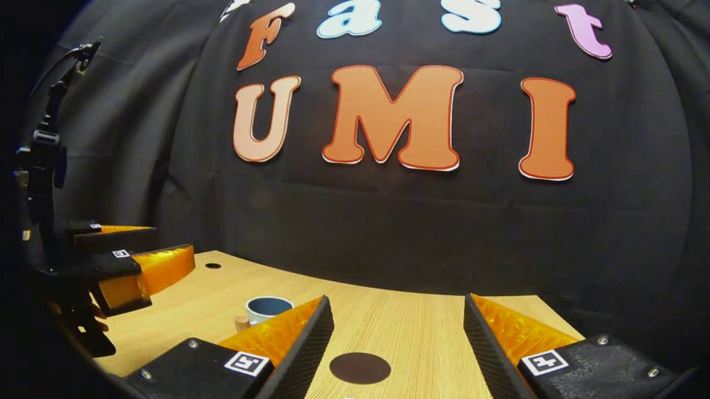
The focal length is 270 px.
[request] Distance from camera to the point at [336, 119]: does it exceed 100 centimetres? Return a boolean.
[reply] False
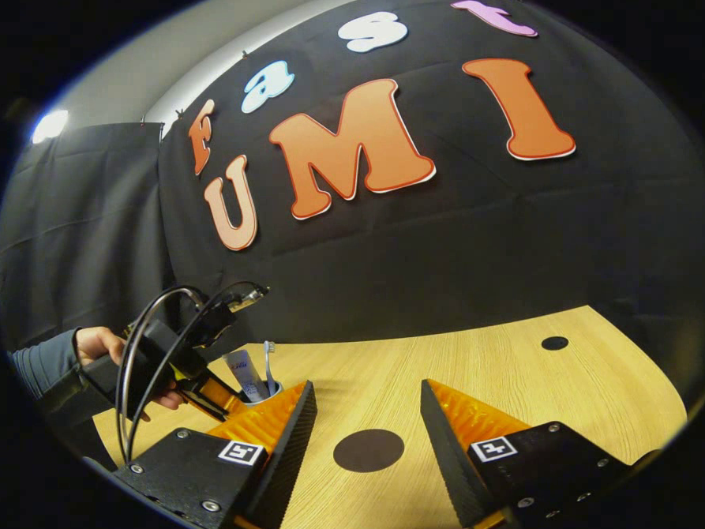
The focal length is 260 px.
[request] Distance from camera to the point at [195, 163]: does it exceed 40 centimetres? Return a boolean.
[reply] True
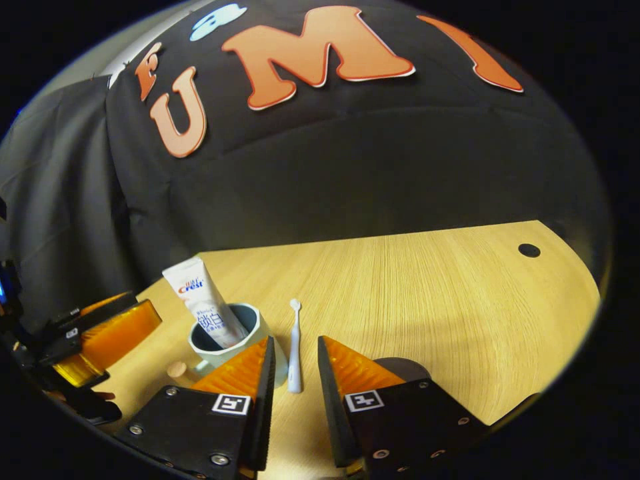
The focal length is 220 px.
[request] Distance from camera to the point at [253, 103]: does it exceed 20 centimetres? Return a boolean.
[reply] True
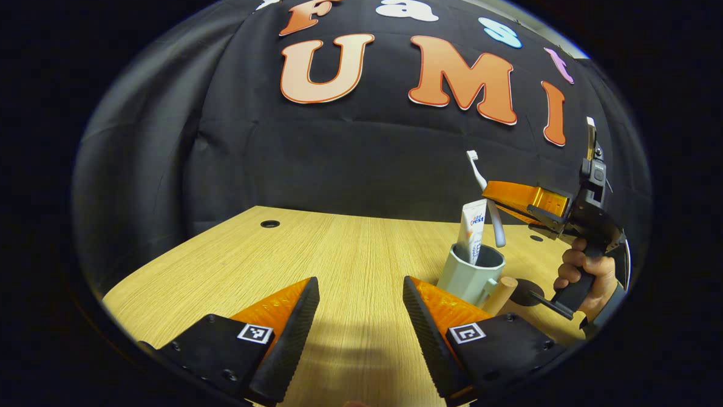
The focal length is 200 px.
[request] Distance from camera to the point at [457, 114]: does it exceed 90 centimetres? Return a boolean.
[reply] False
